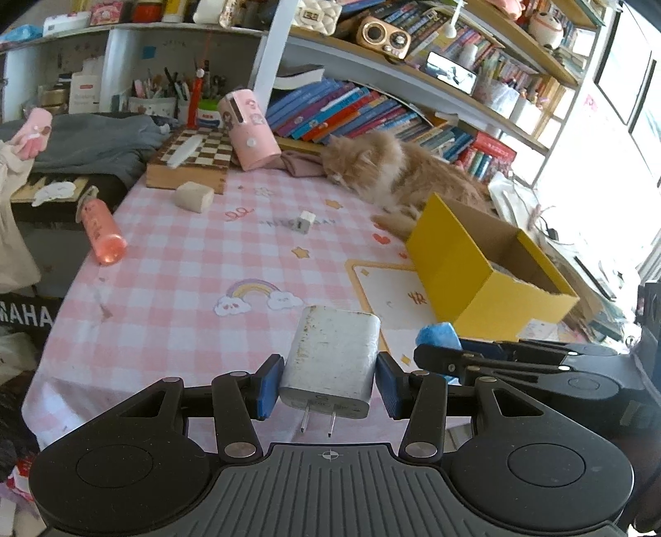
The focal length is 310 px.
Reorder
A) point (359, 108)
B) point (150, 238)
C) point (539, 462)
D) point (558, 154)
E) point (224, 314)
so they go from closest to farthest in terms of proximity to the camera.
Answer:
point (539, 462)
point (224, 314)
point (150, 238)
point (359, 108)
point (558, 154)

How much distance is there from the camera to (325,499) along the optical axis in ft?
0.152

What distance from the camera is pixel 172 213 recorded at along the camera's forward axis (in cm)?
41.4

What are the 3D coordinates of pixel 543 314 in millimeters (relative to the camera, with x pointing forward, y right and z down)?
(401, 330, 47)

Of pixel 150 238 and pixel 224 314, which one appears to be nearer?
pixel 224 314

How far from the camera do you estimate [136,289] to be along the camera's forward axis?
0.292m

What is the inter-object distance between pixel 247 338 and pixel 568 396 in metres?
0.276

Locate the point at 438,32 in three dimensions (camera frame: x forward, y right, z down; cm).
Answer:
(58.5, 28.4, -67.4)

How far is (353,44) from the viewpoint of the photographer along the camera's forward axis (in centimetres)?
54.1

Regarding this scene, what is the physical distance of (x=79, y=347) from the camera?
0.216 metres

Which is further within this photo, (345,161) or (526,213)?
(526,213)

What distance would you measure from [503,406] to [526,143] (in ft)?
3.765

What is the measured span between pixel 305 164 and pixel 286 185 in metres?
0.105

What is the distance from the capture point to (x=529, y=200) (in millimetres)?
803

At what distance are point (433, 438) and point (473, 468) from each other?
1.4 cm

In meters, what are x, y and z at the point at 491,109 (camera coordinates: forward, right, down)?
(0.677, 0.444, -0.489)

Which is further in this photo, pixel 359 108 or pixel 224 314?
pixel 359 108

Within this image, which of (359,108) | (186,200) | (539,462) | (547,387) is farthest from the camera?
(359,108)

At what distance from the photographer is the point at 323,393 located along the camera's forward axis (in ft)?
0.396

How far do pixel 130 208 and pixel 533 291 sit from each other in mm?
603

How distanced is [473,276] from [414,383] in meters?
0.305

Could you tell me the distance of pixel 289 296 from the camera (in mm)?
364

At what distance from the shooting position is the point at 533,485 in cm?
4.2
